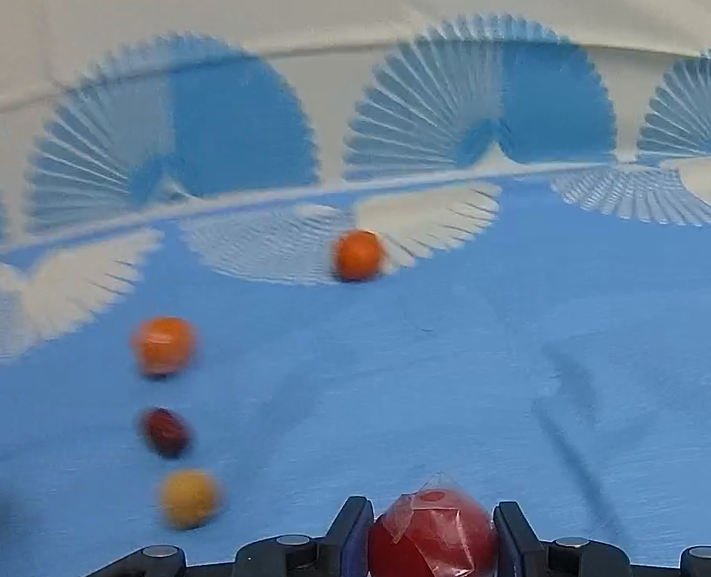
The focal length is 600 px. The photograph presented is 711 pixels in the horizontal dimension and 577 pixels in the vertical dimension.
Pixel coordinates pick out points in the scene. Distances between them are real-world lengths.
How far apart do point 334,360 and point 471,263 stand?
5.24 inches

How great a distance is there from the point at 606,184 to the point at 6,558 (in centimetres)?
53.6

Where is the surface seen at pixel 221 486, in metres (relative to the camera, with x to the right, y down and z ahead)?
(-0.066, 0.092, 0.273)

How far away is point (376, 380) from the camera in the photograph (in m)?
0.32

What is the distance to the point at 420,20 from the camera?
0.52m

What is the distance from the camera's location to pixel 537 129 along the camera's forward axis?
0.56 metres

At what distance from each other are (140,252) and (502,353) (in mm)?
326

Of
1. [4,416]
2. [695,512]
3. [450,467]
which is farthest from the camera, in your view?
[4,416]

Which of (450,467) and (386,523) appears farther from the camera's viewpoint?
(450,467)

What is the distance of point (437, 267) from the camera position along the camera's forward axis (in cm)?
42.0

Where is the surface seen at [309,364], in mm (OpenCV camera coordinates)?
(-26, 43, 344)

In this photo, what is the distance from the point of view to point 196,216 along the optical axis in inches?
21.08

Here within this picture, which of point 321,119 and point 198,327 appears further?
point 321,119

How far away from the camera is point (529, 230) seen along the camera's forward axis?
0.45 meters

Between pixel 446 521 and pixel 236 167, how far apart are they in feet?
1.51

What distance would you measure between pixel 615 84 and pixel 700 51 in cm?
11.6

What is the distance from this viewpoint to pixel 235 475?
0.28 meters

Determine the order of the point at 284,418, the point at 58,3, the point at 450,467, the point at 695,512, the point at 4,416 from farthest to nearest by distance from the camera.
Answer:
1. the point at 58,3
2. the point at 4,416
3. the point at 284,418
4. the point at 450,467
5. the point at 695,512

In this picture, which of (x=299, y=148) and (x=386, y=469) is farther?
(x=299, y=148)

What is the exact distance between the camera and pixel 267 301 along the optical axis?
0.42 metres

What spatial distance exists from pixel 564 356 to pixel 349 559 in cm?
24.6

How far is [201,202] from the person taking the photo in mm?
540

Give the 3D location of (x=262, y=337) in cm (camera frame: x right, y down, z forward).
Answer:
(-5.8, 2.9, 37.7)
